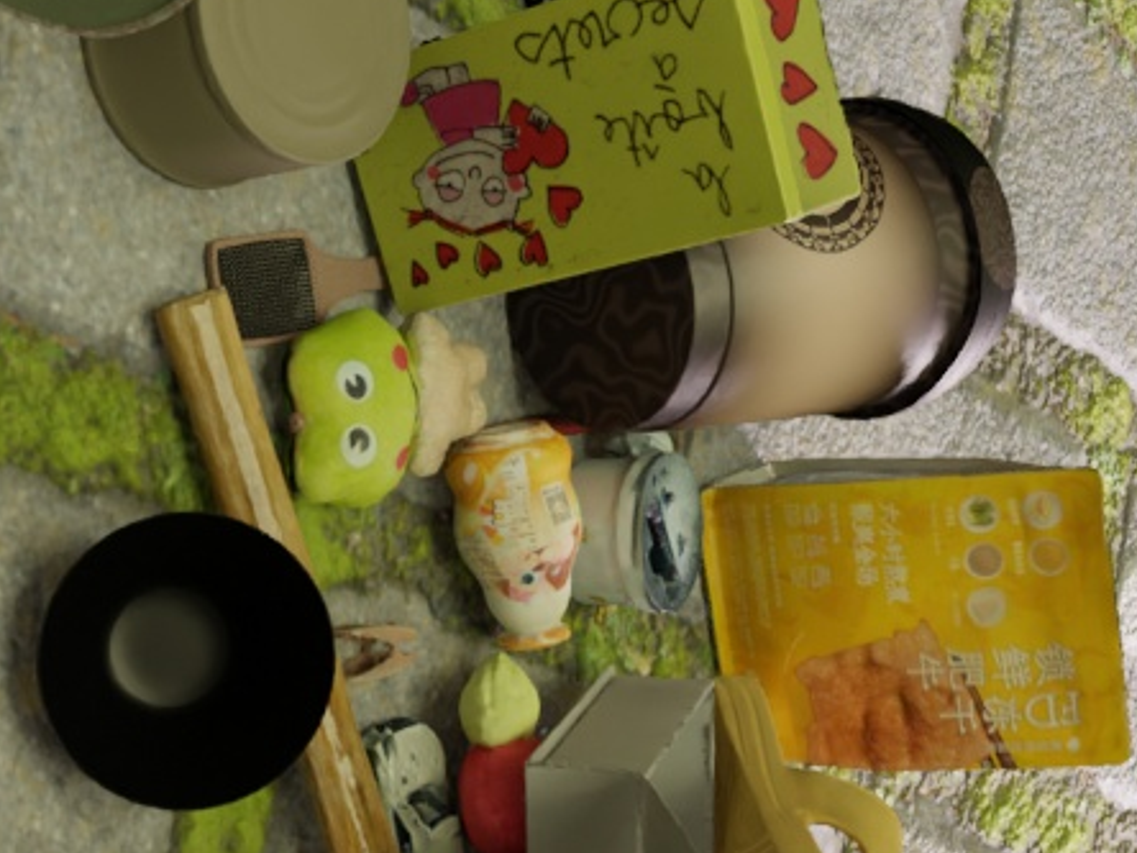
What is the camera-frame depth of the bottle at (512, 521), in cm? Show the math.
Opposite edges: (502, 424), (541, 650)
Physical size across the view ≈ 11.2 cm
Apparent size = √((541 - 502)² + (650 - 424)²) = 229 px
Focal length ≈ 2350 px
Distance = focal length × physical size / apparent size = 2350 × 11.2 / 229 = 114.9 cm
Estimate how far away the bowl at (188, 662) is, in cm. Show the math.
Opposite edges: (35, 667), (338, 667)
Physical size across the view ≈ 12.7 cm
Apparent size = 338 - 35 = 303 px
Distance = focal length × physical size / apparent size = 2350 × 12.7 / 303 = 98.5 cm
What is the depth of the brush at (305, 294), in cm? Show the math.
Opposite edges: (208, 284), (377, 262)
Physical size across the view ≈ 7.9 cm
Apparent size = √((377 - 208)² + (284 - 262)²) = 170 px
Distance = focal length × physical size / apparent size = 2350 × 7.9 / 170 = 109.2 cm
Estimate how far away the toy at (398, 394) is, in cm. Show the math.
Opposite edges: (370, 305), (370, 508)
Physical size across the view ≈ 9.4 cm
Apparent size = 508 - 305 = 203 px
Distance = focal length × physical size / apparent size = 2350 × 9.4 / 203 = 108.8 cm
